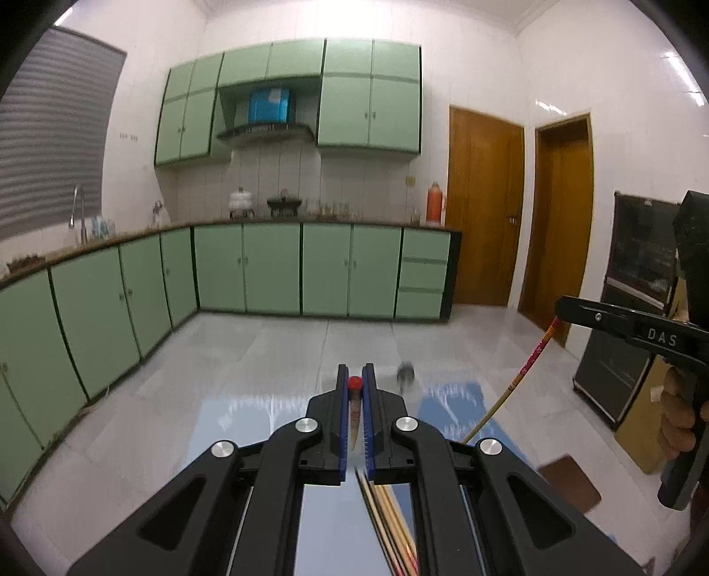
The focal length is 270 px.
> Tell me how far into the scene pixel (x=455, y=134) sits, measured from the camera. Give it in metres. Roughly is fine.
Roughly 2.12 metres.
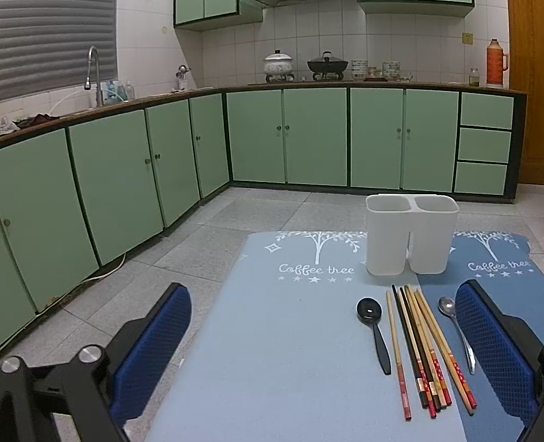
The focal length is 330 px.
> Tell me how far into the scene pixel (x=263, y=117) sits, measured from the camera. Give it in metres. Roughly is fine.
Roughly 2.28 metres.
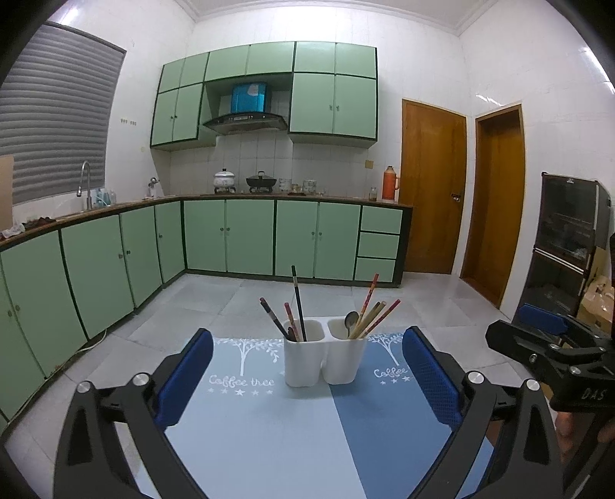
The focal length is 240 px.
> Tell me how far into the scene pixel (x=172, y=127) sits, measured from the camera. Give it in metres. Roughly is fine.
Roughly 1.85 metres.
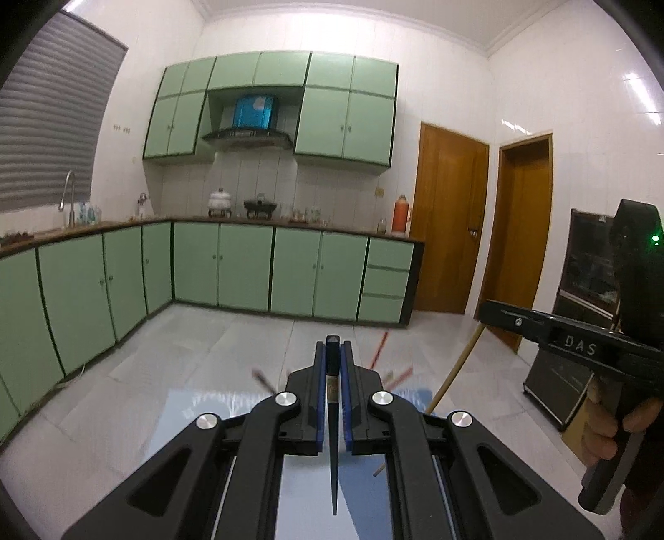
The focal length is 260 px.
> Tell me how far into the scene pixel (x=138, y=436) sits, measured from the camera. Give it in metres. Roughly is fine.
Roughly 0.66 metres.
